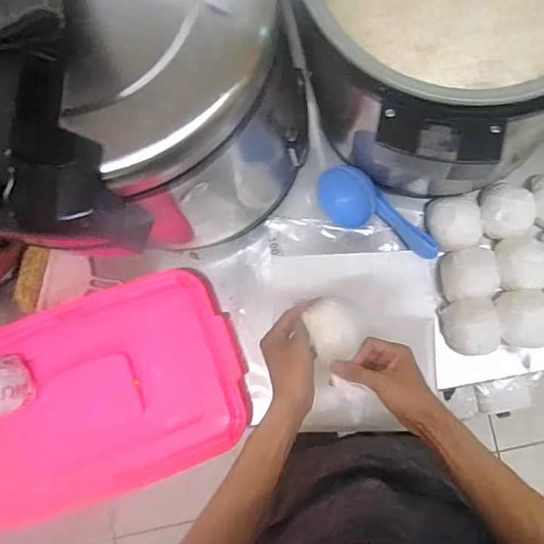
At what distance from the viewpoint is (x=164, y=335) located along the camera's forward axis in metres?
0.77

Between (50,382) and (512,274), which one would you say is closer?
(512,274)

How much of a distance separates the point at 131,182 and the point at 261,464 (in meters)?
0.30

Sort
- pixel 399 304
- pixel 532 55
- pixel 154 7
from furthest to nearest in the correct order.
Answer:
1. pixel 399 304
2. pixel 532 55
3. pixel 154 7

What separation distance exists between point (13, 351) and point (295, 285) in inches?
16.89

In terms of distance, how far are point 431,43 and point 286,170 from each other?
272mm

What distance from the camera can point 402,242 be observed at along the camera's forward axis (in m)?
0.72

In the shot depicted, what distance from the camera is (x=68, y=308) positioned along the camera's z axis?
794mm

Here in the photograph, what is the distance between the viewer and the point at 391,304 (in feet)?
2.33

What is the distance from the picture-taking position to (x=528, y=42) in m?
0.50

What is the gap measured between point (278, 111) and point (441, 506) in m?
0.54

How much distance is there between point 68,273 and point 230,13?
1.663ft

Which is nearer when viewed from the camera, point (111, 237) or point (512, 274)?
point (111, 237)

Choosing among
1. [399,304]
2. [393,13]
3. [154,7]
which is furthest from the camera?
[399,304]

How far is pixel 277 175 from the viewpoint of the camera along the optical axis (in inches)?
28.93

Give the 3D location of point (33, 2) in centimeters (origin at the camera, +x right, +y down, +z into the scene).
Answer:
(-17.1, -19.8, 39.0)

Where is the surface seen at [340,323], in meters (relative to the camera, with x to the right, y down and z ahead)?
(0.080, 0.058, 0.530)

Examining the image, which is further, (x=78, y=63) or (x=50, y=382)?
(x=50, y=382)

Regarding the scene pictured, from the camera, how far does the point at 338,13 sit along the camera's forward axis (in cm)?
58.2

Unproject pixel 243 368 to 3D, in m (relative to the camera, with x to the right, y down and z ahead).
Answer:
(-0.037, 0.148, 0.743)

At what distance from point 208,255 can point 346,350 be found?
31.5 cm

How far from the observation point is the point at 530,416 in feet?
5.14

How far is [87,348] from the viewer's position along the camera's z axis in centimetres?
78.1
